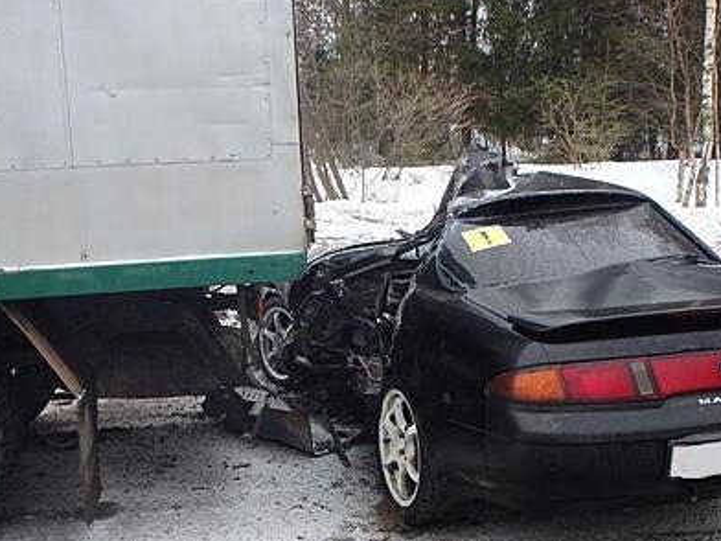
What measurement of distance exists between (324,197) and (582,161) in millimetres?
7179

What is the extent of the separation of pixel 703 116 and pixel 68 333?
516 inches

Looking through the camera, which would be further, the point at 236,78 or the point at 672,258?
the point at 672,258

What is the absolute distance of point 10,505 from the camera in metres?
4.05

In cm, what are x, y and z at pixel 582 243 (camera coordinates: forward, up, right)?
(381, 12, 103)

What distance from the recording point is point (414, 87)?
1760 centimetres

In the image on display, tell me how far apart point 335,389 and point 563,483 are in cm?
246

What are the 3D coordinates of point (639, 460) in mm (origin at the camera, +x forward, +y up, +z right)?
(2855, -660, 966)

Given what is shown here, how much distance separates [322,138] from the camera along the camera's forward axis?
15352 millimetres

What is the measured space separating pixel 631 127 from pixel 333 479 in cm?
2166

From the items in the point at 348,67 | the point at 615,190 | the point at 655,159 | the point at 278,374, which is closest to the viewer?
the point at 615,190

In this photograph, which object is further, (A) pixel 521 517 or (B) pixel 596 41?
(B) pixel 596 41

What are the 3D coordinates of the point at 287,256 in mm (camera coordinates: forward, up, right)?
(3357, 57, -300)

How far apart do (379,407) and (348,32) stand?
15.6 m

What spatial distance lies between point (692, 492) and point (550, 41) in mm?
25101

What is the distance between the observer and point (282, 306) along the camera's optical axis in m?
6.08

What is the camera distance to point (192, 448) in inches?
188

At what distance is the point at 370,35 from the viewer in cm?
2004

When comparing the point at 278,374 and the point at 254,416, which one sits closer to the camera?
the point at 254,416

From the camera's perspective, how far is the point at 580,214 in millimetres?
4020

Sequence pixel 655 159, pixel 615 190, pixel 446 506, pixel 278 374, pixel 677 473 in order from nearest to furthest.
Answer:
pixel 677 473 < pixel 446 506 < pixel 615 190 < pixel 278 374 < pixel 655 159

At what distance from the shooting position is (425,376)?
11.3 feet

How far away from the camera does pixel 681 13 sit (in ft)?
58.6
